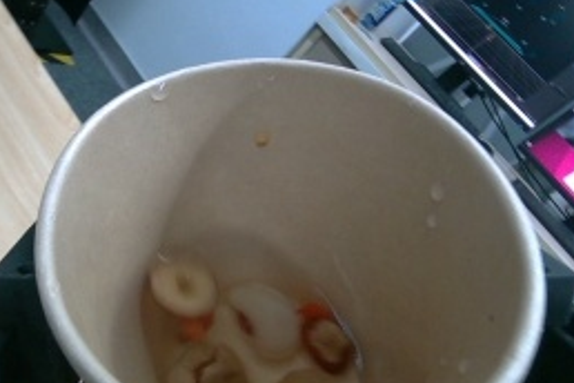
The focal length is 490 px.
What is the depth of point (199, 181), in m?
0.113
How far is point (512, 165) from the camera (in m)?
1.571
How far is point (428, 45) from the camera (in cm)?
179.9
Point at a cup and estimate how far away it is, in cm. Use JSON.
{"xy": [368, 177], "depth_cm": 10.0}
